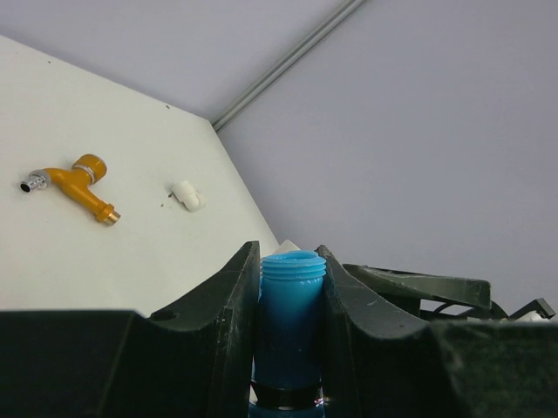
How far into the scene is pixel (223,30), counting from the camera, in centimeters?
74.8 centimeters
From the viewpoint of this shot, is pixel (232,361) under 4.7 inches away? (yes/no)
Yes
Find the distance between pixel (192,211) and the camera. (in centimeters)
64.8 centimeters
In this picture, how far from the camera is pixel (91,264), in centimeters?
41.5 centimeters
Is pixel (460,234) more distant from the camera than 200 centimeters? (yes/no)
No
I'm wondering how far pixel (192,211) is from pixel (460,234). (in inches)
23.3 inches
